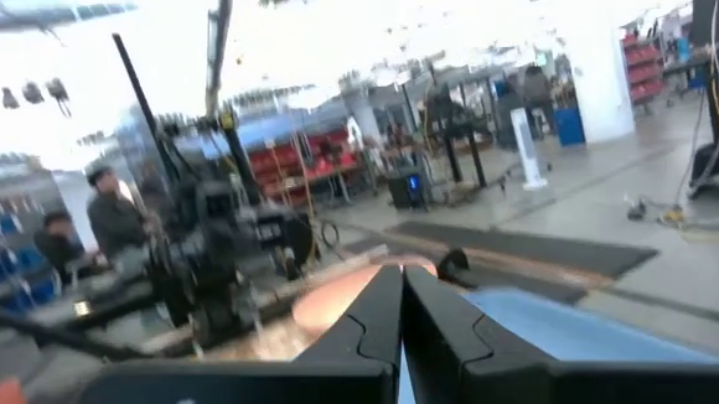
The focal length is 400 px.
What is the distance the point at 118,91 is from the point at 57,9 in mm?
817

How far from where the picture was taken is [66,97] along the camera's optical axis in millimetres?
3752

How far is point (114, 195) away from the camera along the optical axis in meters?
3.158

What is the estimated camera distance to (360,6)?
4.981m

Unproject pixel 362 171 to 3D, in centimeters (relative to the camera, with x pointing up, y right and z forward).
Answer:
(40.4, 4.1, 543.8)

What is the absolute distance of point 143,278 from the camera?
3.711ft

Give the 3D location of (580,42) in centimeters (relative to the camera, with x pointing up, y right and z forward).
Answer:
(195.1, 271.1, 494.2)

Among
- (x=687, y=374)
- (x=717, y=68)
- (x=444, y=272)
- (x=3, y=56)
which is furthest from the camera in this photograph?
(x=3, y=56)

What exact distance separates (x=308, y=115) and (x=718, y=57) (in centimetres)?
396.7

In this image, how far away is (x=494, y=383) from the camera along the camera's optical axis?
5.0cm

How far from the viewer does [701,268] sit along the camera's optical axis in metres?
1.943

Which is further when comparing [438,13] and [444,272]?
[438,13]

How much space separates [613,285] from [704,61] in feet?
5.982

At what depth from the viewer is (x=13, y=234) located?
137.07 inches

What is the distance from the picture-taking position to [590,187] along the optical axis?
376.7cm

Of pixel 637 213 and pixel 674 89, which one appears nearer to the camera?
pixel 637 213

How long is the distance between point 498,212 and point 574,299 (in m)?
1.911

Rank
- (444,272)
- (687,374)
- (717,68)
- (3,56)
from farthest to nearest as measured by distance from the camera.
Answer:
(3,56) → (717,68) → (444,272) → (687,374)

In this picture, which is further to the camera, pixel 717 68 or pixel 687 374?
pixel 717 68

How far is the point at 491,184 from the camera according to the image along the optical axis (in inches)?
196.85

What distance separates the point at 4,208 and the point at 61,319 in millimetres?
3511

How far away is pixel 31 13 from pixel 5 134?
1098 millimetres

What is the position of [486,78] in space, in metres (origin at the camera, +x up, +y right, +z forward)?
(1.574, 1.623, 5.176)
